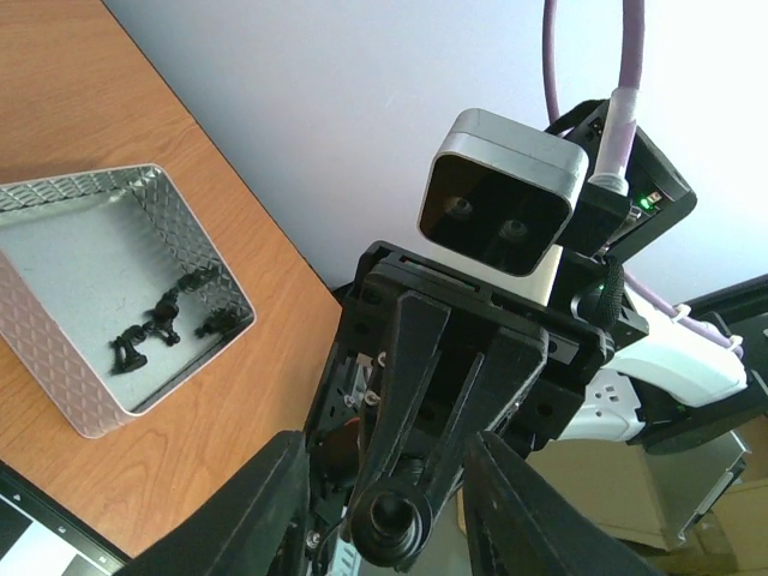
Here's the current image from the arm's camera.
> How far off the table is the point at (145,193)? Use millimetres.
Its height is 17 mm.
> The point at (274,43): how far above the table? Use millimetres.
Its height is 120 mm.
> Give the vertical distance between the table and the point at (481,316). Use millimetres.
Its height is 295 mm.
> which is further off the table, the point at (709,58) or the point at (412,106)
It's the point at (709,58).
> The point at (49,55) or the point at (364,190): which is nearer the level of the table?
The point at (49,55) is lower.
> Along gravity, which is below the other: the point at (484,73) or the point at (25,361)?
It's the point at (25,361).
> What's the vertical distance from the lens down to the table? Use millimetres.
It's 333 mm up.
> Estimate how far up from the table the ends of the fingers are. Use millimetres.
The tips are 284 mm up.
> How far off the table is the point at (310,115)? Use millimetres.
Its height is 106 mm.
